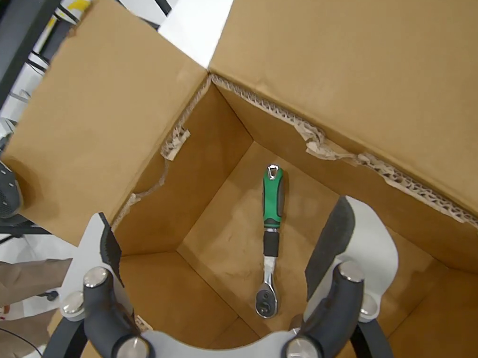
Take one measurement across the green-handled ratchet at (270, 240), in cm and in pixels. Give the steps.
Actual size ≈ 19.9 cm
Opposite edges: (265, 318), (275, 164)
Size in the image = √((275 − 265)² + (318 − 164)²) = 154 px
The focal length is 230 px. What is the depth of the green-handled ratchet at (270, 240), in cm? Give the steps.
Distance from the camera = focal length × actual size / size in the image = 230 × 19.9 / 154 = 29.7 cm
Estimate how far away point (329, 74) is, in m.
0.157
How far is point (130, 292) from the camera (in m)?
0.234
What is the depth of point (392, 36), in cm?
13.4
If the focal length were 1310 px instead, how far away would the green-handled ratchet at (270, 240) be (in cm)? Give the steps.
Distance from the camera = focal length × actual size / size in the image = 1310 × 19.9 / 154 = 169.3 cm
